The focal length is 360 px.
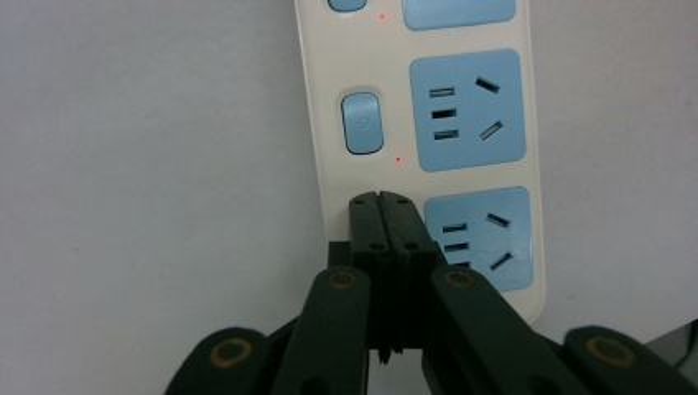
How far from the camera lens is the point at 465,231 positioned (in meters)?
0.12

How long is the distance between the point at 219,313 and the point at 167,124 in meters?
0.07

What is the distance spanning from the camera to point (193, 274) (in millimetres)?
138

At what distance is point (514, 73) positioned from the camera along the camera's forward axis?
11.4 cm

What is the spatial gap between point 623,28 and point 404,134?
106 mm

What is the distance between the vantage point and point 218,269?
0.453 feet

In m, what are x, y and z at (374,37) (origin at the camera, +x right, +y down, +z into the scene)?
(0.008, -0.049, 0.108)

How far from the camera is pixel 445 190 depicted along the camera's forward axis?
0.392 ft

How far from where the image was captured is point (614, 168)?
14.9 cm

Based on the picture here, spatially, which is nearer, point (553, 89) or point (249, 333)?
point (249, 333)

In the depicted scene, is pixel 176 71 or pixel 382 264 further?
pixel 176 71

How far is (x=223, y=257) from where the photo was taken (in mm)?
138

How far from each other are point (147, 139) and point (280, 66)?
5.6 centimetres

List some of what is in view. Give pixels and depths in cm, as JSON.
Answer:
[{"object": "power strip", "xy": [427, 124], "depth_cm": 11.6}]

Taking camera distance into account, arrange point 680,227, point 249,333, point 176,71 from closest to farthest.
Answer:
point 249,333, point 176,71, point 680,227

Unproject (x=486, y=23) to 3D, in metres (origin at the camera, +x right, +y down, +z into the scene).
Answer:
(0.043, -0.054, 0.111)

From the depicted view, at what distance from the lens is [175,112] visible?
0.429 feet

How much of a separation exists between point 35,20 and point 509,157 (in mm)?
170
